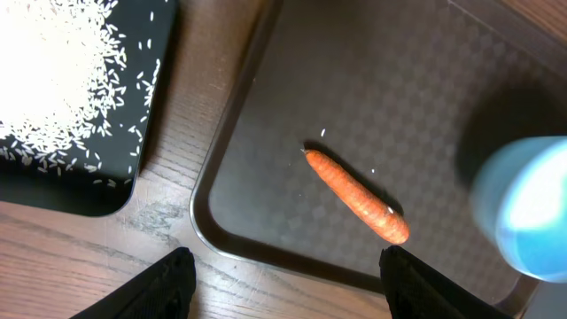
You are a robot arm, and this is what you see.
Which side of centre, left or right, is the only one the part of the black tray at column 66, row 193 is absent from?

right

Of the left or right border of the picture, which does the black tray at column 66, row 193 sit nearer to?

left

